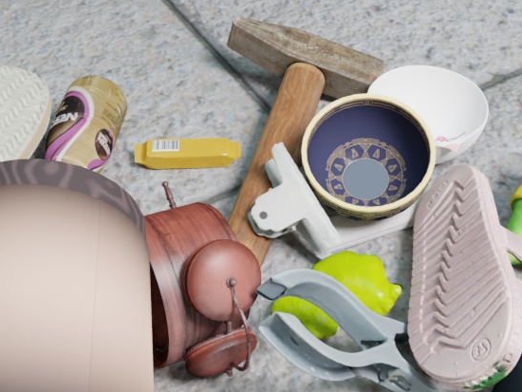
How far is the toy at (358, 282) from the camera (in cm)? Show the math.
Endpoints: (271, 312), (383, 266)
True size ≈ 9.7 cm
Size in pixels = sqrt((383 - 271)^2 + (312 - 266)^2) = 121 px
Focal length ≈ 870 px
Distance = focal length * true size / size in pixels = 870 * 9.7 / 121 = 69.7 cm
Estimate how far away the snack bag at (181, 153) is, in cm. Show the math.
Endpoints: (133, 154), (241, 152)
True size ≈ 10.1 cm
Size in pixels = sqrt((241 - 133)^2 + (154 - 152)^2) = 108 px
Distance = focal length * true size / size in pixels = 870 * 10.1 / 108 = 81.4 cm
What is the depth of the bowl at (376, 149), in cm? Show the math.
Endpoints: (300, 157), (435, 157)
True size ≈ 11.7 cm
Size in pixels = 435 - 300 = 135 px
Distance = focal length * true size / size in pixels = 870 * 11.7 / 135 = 75.4 cm
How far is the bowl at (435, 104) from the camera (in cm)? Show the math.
Endpoints: (392, 69), (470, 147)
True size ≈ 10.6 cm
Size in pixels = sqrt((470 - 392)^2 + (147 - 69)^2) = 110 px
Distance = focal length * true size / size in pixels = 870 * 10.6 / 110 = 83.8 cm
